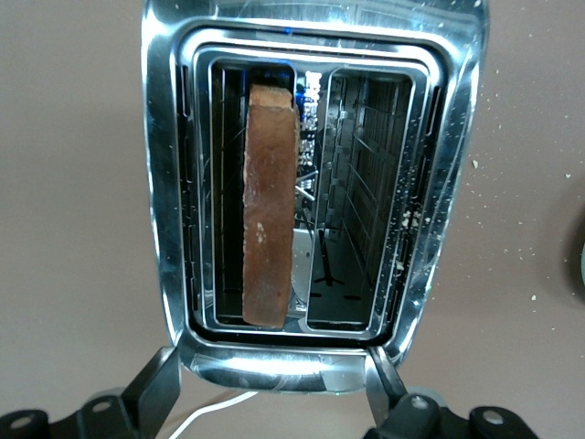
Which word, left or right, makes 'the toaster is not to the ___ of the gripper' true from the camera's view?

left

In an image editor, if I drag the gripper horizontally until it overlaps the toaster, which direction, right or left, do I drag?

right

